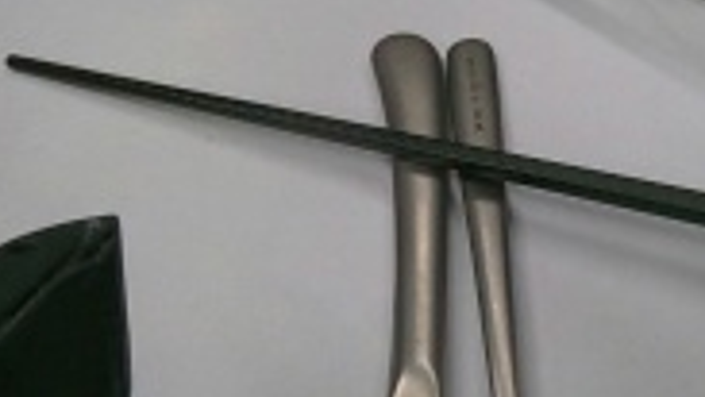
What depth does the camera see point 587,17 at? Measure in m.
About 0.230 m from the camera.
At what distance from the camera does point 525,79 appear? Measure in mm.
It's about 217 mm away.
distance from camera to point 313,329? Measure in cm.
Somewhere near 18.0 cm.
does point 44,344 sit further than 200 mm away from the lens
No
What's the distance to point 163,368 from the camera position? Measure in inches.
Roughly 7.1 in from the viewpoint.
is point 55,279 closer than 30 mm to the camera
No
